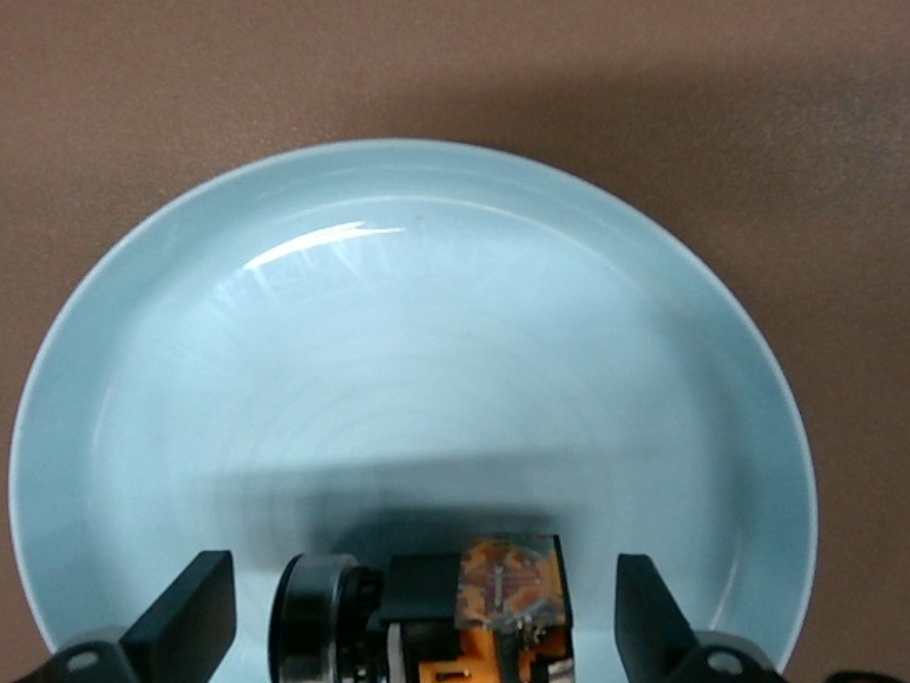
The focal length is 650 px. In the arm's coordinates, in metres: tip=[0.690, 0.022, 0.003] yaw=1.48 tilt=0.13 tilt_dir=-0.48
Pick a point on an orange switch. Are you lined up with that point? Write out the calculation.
Orange switch: pixel (482, 636)
Where the gripper would land: (424, 589)
Error right in the image ≈ 0.014 m
Error up in the image ≈ 0.006 m (as if seen from straight overhead; perspective puts the point's pixel below the landing spot)
Image right, in the arm's axes = (cos(yaw), sin(yaw)) = (cos(1.48), sin(1.48)) = (0.091, 0.996)
Image up, in the arm's axes = (-sin(yaw), cos(yaw)) = (-0.996, 0.091)
Move = error right · image right + error up · image up = 0.014 · (0.091, 0.996) + 0.006 · (-0.996, 0.091) = (-0.005, 0.014) m
Goal = tip + move = (0.690, 0.022) + (-0.005, 0.014) = (0.685, 0.036) m
Distance to move = √((-0.005)² + 0.014²) = 0.015 m
Lined up (within 0.02 m)? 0.015 < 0.02, so yes
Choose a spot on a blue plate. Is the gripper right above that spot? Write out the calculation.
Blue plate: pixel (410, 303)
Where the gripper would land: (424, 589)
Error right in the image ≈ -0.002 m
Error up in the image ≈ 0.072 m
Image right, in the arm's axes = (cos(yaw), sin(yaw)) = (cos(1.48), sin(1.48)) = (0.091, 0.996)
Image up, in the arm's axes = (-sin(yaw), cos(yaw)) = (-0.996, 0.091)
Move = error right · image right + error up · image up = -0.002 · (0.091, 0.996) + 0.072 · (-0.996, 0.091) = (-0.072, 0.005) m
Goal = tip + move = (0.690, 0.022) + (-0.072, 0.005) = (0.618, 0.027) m
Distance to move = √((-0.072)² + 0.005²) = 0.072 m
Lined up (within 0.02 m)? 0.072 ≥ 0.02, so no
